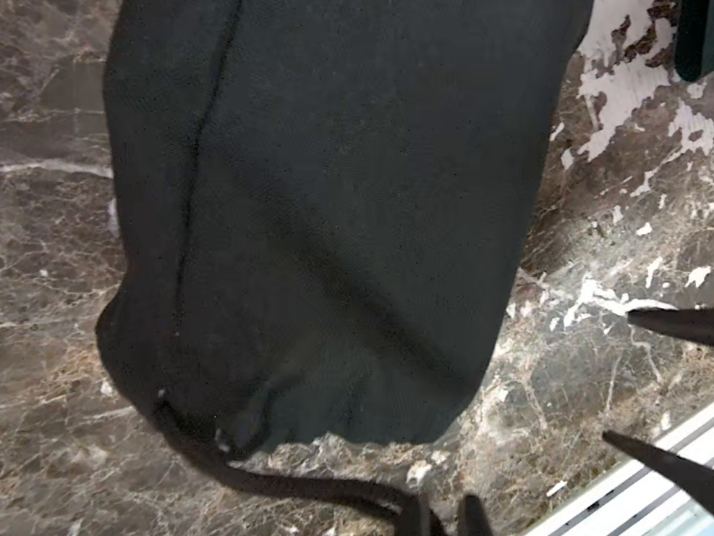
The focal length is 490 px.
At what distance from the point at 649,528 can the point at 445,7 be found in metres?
0.357

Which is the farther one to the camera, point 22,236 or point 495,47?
point 22,236

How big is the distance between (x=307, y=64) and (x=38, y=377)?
0.609 feet

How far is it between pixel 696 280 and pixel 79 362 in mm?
348

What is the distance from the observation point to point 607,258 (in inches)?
10.76

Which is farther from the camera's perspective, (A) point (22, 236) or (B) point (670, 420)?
(B) point (670, 420)

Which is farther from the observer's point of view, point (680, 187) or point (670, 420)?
point (670, 420)

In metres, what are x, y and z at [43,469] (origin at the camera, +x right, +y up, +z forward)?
(-0.139, -0.085, 0.255)

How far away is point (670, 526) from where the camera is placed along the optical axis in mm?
328

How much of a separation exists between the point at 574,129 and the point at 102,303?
24.7 centimetres

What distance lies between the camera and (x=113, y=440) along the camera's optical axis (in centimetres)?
25.6

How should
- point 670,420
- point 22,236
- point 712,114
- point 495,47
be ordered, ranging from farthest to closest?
point 670,420 > point 712,114 > point 22,236 > point 495,47

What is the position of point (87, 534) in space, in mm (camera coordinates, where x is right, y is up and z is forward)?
(-125, -118, 265)

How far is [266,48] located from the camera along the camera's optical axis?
0.484 feet

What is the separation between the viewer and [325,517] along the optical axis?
0.929ft

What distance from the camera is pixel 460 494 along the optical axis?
0.965ft

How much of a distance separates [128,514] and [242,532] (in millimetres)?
55

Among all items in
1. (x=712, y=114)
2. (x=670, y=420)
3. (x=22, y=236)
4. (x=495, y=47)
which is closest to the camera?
(x=495, y=47)

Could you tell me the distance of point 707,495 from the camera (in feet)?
0.495

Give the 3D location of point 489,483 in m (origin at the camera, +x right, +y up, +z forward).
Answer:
(0.083, -0.124, 0.296)

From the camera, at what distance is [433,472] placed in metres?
0.288

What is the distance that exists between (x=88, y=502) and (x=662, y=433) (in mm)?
339

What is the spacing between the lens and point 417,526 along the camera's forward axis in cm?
8.3
